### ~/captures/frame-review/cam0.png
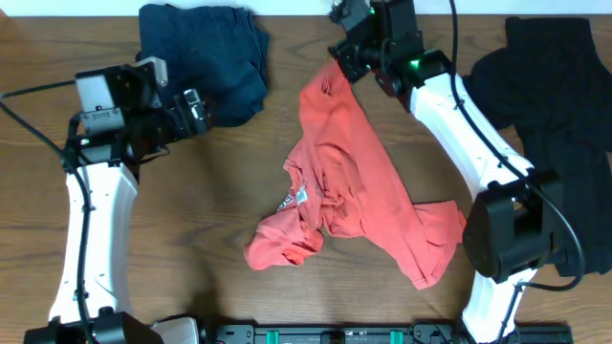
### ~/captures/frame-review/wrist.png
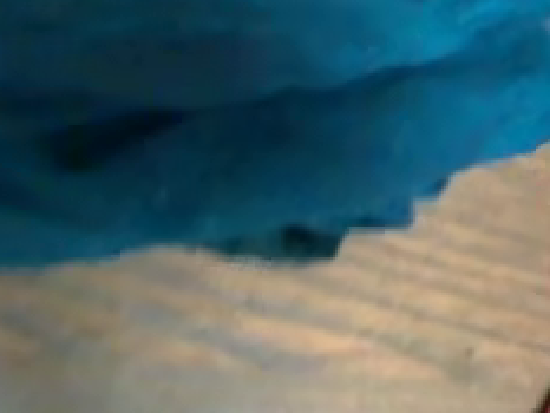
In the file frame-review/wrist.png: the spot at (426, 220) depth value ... 0.34 m
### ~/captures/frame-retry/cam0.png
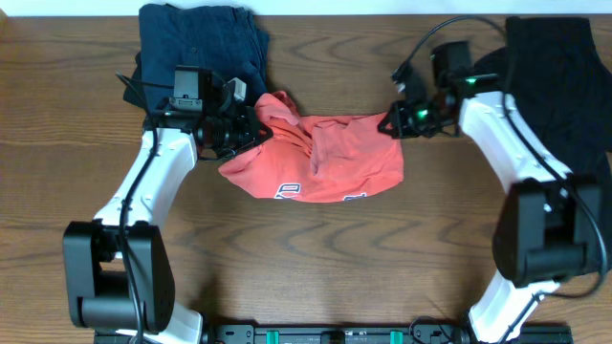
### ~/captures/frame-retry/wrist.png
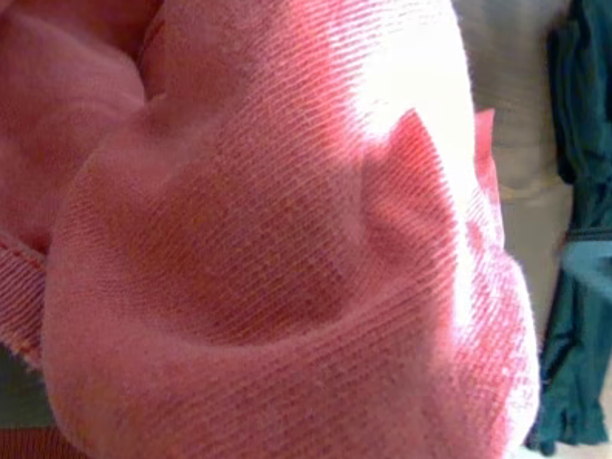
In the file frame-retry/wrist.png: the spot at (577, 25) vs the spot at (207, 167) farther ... the spot at (577, 25)
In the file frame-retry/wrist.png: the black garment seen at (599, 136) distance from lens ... 0.53 m
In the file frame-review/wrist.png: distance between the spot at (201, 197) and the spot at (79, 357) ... 0.10 m
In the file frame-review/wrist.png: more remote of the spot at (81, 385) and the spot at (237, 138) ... the spot at (81, 385)
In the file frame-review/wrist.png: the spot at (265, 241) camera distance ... 0.29 m
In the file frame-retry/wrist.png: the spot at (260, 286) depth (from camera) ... 0.08 m
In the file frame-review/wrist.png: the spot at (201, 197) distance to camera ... 0.22 m
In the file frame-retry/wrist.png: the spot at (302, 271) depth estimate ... 0.08 m
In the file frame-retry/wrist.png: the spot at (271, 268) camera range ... 0.08 m
